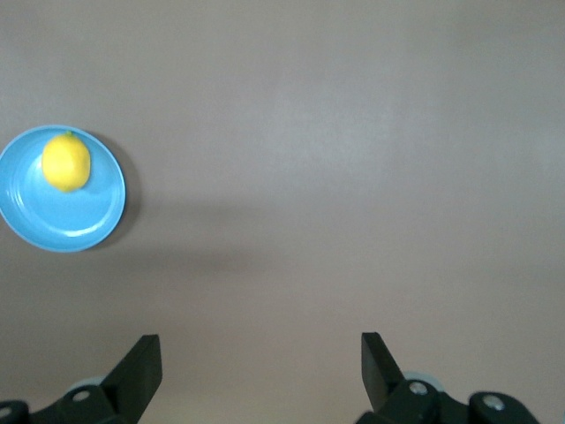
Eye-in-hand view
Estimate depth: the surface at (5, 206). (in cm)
About 53.4 centimeters.
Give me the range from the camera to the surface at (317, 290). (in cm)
About 60.3 centimeters.
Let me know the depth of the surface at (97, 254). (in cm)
I'd say 57.5 centimeters.
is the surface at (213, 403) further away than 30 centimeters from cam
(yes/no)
yes
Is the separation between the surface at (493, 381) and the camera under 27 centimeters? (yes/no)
no
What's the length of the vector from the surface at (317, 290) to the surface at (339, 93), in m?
0.338 meters
